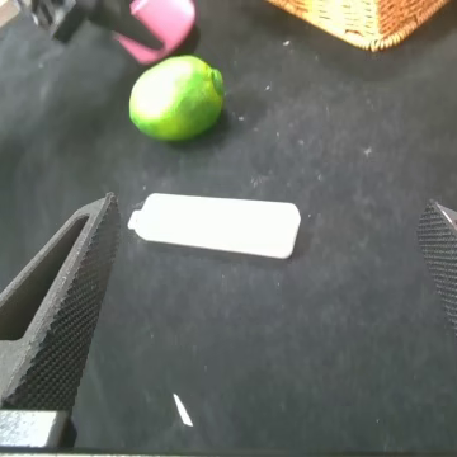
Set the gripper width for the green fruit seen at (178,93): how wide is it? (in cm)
Looks like 7.5 centimeters.

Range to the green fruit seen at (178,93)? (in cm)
Depth: 32.0 centimeters.

